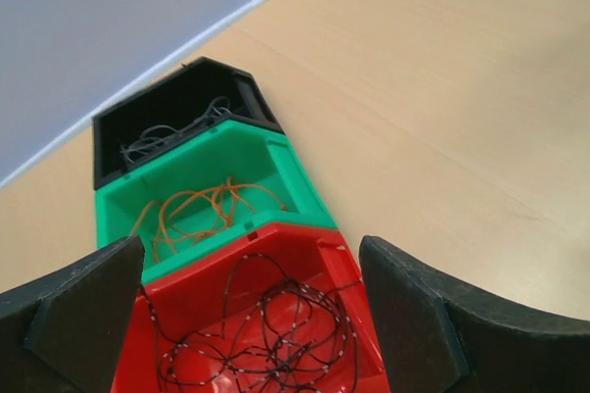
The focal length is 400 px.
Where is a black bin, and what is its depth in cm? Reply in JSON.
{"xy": [207, 92], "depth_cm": 45.0}
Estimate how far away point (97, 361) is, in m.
0.11
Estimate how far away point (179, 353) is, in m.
0.32
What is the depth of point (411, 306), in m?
0.10
